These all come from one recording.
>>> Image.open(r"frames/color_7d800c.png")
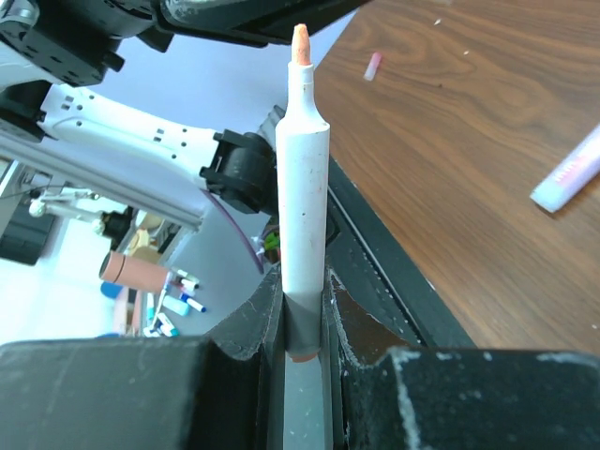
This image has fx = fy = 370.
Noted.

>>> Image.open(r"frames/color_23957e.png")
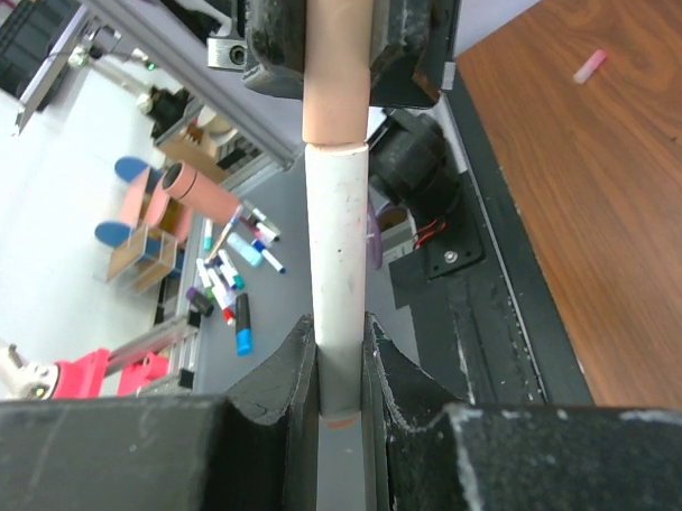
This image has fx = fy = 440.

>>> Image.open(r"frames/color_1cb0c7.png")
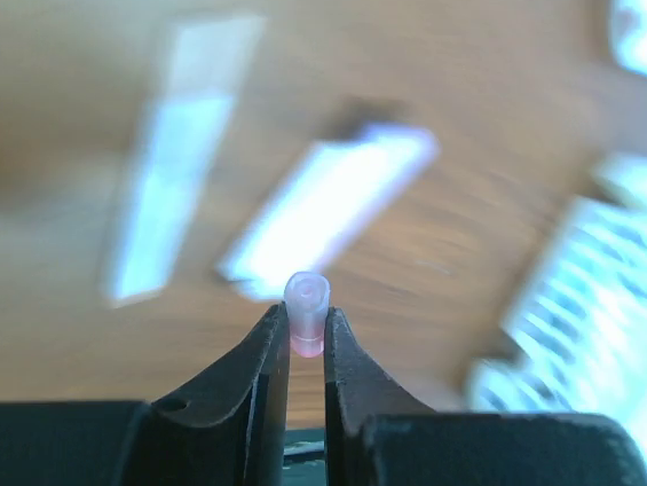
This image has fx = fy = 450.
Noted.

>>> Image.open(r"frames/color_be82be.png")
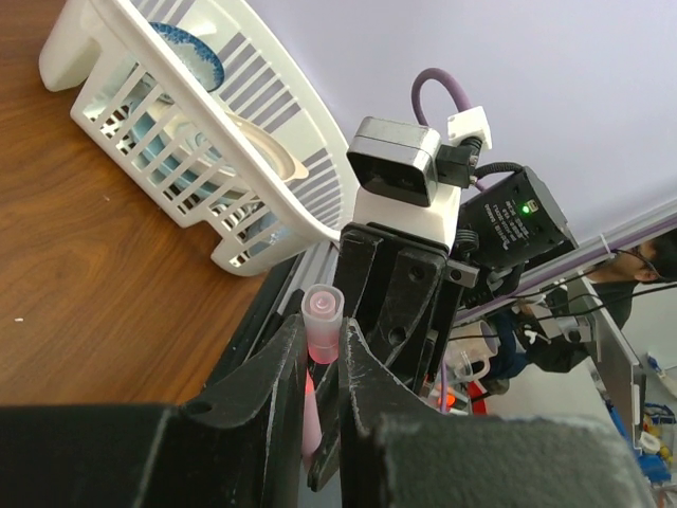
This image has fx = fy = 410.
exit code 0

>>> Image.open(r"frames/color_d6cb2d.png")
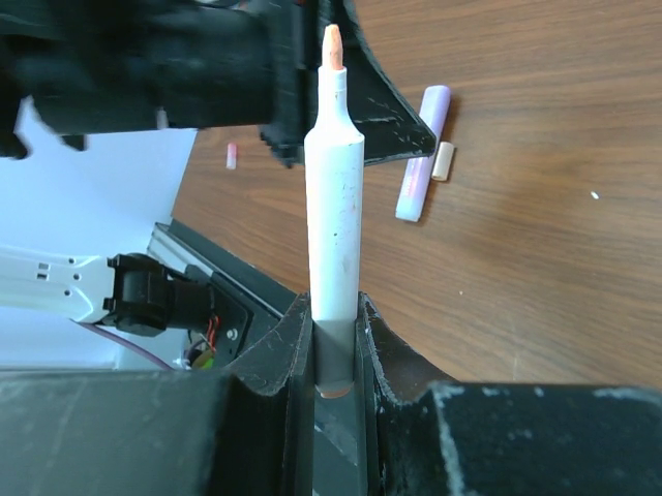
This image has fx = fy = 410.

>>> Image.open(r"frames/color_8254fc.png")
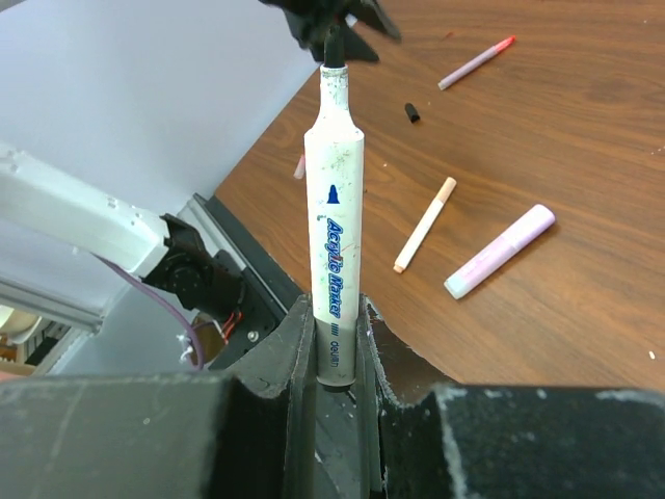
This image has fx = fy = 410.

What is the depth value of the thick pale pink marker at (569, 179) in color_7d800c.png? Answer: Depth: 26.6 cm.
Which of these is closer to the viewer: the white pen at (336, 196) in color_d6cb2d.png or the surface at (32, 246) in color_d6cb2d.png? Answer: Closer: the white pen at (336, 196) in color_d6cb2d.png
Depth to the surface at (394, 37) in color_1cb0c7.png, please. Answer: 22.3 cm, roughly.
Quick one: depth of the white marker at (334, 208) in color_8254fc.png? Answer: Roughly 9.6 cm from the viewpoint.
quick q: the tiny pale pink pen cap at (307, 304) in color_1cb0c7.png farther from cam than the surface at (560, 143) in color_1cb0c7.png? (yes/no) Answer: No.
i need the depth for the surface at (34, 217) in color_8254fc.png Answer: About 37.2 cm from the camera.
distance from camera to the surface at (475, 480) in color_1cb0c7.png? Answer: Somewhere near 3.0 cm.
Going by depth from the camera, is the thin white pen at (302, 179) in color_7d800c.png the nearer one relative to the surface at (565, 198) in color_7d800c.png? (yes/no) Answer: Yes.
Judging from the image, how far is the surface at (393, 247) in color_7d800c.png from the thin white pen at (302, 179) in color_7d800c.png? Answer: About 31.0 cm apart.
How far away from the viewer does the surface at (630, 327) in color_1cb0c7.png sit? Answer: I'd estimate 41.8 cm.
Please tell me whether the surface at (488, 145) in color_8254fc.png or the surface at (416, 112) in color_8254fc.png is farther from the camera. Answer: The surface at (416, 112) in color_8254fc.png is more distant.
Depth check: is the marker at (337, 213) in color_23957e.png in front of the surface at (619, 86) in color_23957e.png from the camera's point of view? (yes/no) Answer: Yes.
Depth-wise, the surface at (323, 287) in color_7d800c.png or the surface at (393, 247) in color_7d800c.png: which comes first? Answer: The closer one is the surface at (323, 287) in color_7d800c.png.
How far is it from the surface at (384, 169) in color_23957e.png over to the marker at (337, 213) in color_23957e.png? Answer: Just about 35.1 cm.
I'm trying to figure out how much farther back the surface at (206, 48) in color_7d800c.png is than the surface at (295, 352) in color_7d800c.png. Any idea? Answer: Around 51.2 cm deeper.
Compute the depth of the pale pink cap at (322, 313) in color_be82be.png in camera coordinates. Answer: That's 12.6 cm.
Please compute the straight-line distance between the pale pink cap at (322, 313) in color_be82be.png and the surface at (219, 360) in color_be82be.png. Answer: roughly 37.0 cm
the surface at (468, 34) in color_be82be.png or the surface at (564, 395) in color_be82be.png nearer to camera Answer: Should be the surface at (468, 34) in color_be82be.png.
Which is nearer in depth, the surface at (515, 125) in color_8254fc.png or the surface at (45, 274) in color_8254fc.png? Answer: The nearer one is the surface at (515, 125) in color_8254fc.png.
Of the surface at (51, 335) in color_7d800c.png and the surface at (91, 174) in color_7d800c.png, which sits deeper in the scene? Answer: The farther one is the surface at (51, 335) in color_7d800c.png.
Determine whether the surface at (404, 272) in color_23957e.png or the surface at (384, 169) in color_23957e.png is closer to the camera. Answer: The surface at (384, 169) in color_23957e.png, it seems.
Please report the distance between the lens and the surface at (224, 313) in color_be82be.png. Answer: It's 49.7 cm away.
